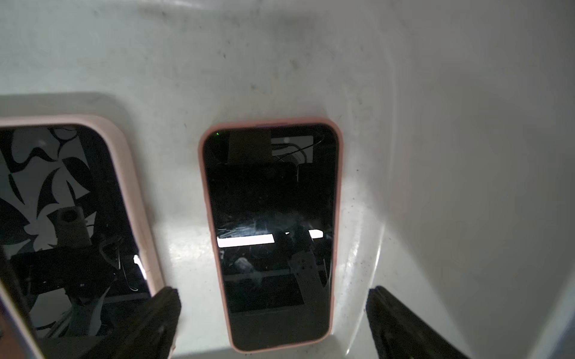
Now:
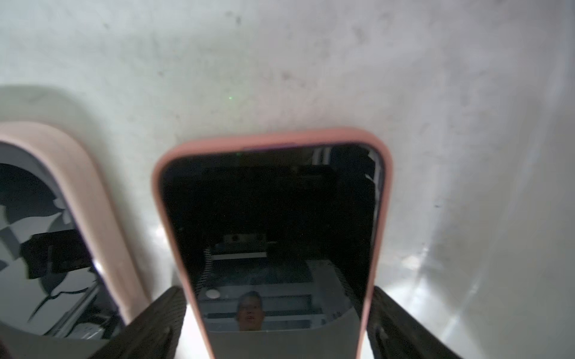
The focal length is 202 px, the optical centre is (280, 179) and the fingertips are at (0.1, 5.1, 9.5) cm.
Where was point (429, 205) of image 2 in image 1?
[353, 169]
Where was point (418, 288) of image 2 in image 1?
[355, 235]
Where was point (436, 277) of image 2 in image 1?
[364, 223]
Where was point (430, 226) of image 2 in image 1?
[355, 184]
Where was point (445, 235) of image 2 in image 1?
[365, 191]
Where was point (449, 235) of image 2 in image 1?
[366, 191]
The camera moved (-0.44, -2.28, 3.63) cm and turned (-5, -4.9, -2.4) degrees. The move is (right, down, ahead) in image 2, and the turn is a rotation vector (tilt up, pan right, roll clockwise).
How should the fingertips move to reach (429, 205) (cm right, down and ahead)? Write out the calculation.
In image 1: (353, 169)
Lens distortion: small
Without the rotation = (353, 169) rotated by (5, 4.9, 2.4) degrees = (375, 154)
Disparity in x = 375 - 429 = -54 px
Pixels from centre = 375 - 280 = 95 px
Depth = (focal length · move right - pixels from centre · move ahead) / disparity = (202 · (-0.44) - 95 · 3.63) / (-54) = (-88.88 - 344.85) / (-54) = -433.73 / (-54) = 8.0 cm
Right of the camera ≈ 6.0 cm
Down from the camera ≈ 0.9 cm
From the fingertips = (right, down, depth) - fingertips = (6.0, 0.9, 8.0) - (0.1, 5.1, 9.5) = (5.9, -4.2, -1.5) cm
Between the fingers? no
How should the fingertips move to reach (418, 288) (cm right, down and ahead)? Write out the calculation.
In image 1: (355, 235)
Lens distortion: small
Without the rotation = (355, 235) rotated by (5, 4.9, 2.4) degrees = (371, 222)
Disparity in y = 222 - 288 = -66 px
Pixels from centre = 222 - 179 = 43 px
Depth = (focal length · move down - pixels from centre · move ahead) / disparity = (202 · (-2.28) - 43 · 3.63) / (-66) = (-460.56 - 156.09) / (-66) = -616.65 / (-66) = 9.3 cm
Right of the camera ≈ 6.4 cm
Down from the camera ≈ 4.7 cm
From the fingertips = (right, down, depth) - fingertips = (6.4, 4.7, 9.3) - (0.1, 5.1, 9.5) = (6.3, -0.4, -0.2) cm
Between the fingers? no
